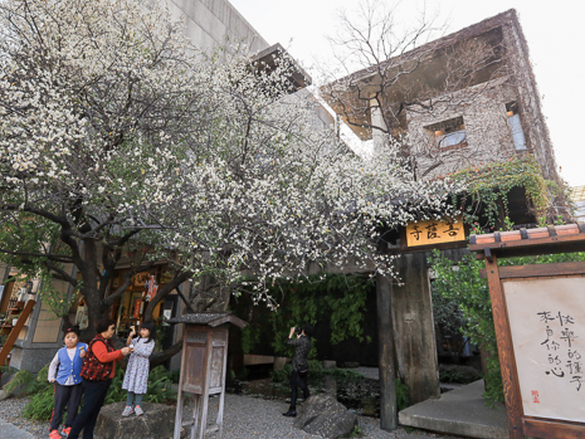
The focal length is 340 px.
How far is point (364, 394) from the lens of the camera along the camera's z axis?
11688 millimetres

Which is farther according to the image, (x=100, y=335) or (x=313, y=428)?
(x=313, y=428)

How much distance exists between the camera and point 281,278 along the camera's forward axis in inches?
422

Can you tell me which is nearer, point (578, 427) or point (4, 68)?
point (578, 427)

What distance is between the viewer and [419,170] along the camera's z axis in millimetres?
12848

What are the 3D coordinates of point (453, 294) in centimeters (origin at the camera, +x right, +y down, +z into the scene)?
(278, 130, 592)

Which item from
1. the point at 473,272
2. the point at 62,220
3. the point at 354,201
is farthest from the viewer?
the point at 354,201

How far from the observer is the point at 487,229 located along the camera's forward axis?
8.35m

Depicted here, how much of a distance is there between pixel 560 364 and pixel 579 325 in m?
0.51

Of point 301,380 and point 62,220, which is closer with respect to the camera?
point 62,220

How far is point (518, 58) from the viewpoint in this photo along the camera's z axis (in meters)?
12.5

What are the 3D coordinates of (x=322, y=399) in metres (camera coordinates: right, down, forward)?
(0.69, 4.12, 7.92)

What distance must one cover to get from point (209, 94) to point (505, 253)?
8.11 meters

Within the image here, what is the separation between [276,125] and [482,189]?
6565 millimetres

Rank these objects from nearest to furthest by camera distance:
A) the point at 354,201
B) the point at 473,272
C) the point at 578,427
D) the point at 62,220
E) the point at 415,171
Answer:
the point at 578,427 → the point at 473,272 → the point at 62,220 → the point at 354,201 → the point at 415,171

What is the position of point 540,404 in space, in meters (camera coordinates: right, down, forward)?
(2.90, 2.16, 4.06)

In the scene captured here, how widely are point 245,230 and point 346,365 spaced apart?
9427 mm

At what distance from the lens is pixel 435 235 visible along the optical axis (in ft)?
26.7

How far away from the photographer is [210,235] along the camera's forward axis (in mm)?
7416

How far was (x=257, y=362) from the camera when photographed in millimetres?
14619

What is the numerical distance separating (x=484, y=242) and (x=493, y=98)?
35.4 feet

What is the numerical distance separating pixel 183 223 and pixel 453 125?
11.9 metres

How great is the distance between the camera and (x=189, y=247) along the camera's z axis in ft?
24.0
